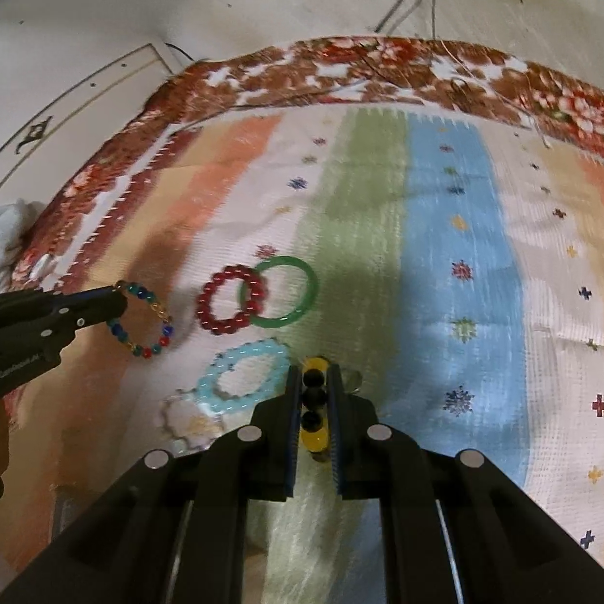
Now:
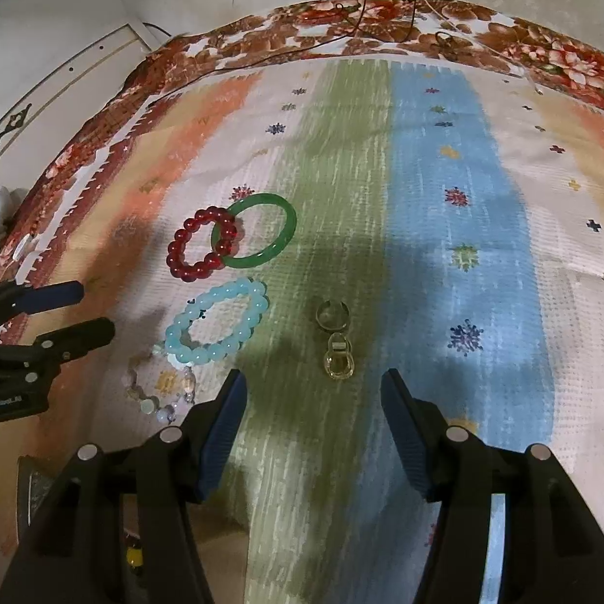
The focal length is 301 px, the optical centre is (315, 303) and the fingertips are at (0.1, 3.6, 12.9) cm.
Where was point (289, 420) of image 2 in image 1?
[307, 465]
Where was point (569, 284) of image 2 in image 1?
[555, 353]
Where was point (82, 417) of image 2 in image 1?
[111, 451]
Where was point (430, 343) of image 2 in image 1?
[428, 406]
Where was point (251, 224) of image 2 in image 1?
[275, 285]
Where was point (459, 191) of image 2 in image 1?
[465, 264]
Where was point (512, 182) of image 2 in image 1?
[514, 253]
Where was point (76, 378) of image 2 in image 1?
[104, 413]
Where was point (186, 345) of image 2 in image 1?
[218, 396]
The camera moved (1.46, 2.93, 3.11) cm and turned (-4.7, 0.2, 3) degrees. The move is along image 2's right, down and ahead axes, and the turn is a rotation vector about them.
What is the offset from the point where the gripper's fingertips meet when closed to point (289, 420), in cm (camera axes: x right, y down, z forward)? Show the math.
Match in image 1: (307, 465)
Lens distortion: too large to triangulate
Depth ≈ 16.4 cm
Right of the camera ≈ -1.5 cm
Down from the camera ≈ 6.8 cm
Offset = (right, down, depth) − fingertips = (-1.5, 6.8, 16.4) − (0.1, 3.6, 12.9) = (-1.6, 3.2, 3.5) cm
Would the fingertips close on that exact spot? no
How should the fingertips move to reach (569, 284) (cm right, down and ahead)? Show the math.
Match in image 1: (555, 353)
Lens distortion: too large to triangulate
Depth ≈ 16.3 cm
Right of the camera ≈ 18.9 cm
Down from the camera ≈ -1.4 cm
Offset = (right, down, depth) − fingertips = (18.9, -1.4, 16.3) − (0.1, 3.6, 12.9) = (18.8, -5.0, 3.4) cm
Would the fingertips close on that exact spot? no
